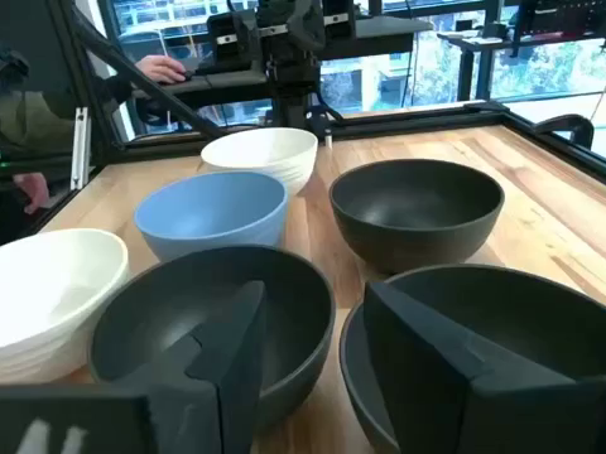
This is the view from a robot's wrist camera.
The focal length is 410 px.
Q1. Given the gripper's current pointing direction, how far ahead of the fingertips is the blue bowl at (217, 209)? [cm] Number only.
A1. 35.7

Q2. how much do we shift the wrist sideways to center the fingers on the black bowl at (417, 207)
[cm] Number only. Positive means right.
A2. 13.8

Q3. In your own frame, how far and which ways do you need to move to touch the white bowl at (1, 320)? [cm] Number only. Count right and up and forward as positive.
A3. [-23.4, -13.0, 18.3]

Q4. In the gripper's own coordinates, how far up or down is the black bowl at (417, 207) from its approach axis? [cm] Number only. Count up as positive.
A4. -8.0

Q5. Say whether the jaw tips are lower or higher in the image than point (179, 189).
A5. lower

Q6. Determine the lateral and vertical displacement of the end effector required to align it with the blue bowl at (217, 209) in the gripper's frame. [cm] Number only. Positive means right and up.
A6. [-8.3, -9.3]

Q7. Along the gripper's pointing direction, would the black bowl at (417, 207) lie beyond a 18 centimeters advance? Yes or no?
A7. yes

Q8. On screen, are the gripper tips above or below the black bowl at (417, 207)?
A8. below

